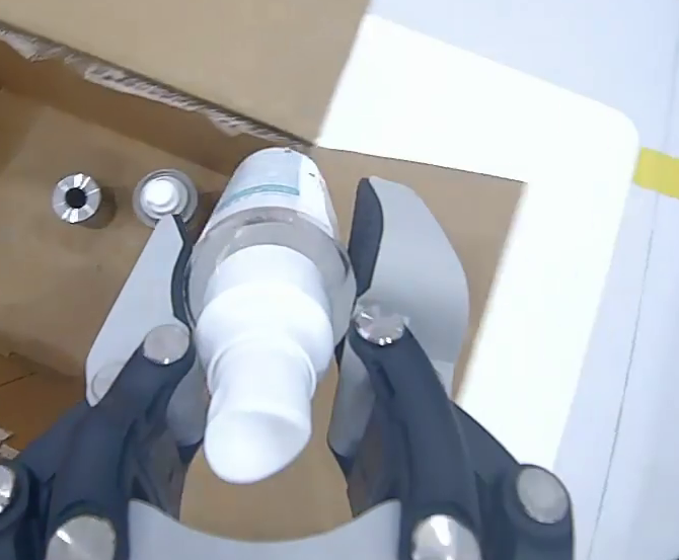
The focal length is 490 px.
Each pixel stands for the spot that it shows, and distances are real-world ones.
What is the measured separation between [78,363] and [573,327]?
0.443m

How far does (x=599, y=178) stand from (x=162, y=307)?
1.655 feet

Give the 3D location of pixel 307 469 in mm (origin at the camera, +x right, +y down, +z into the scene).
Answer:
(-20, 104, 288)

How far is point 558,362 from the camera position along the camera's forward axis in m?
0.486

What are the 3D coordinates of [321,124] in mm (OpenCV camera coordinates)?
(-12, -90, 287)

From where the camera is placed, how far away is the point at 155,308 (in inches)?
3.98

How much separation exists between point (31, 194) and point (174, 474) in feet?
1.338

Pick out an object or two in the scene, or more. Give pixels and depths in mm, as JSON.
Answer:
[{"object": "white cap", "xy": [271, 258], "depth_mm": 95}, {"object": "can", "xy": [164, 194], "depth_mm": 319}, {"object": "cylinder", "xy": [78, 200], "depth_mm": 378}]

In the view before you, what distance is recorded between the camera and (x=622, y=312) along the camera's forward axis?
113.6cm

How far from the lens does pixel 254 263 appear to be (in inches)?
3.69

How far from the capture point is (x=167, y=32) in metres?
0.268

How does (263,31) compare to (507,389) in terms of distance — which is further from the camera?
(507,389)

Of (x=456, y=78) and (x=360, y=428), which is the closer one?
(x=360, y=428)

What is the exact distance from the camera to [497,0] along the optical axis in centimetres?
114.0

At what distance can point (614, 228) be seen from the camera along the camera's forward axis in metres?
0.502

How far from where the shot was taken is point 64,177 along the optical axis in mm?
406

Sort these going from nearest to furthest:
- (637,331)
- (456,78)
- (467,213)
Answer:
(467,213) < (456,78) < (637,331)

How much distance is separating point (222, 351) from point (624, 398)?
122.5 centimetres
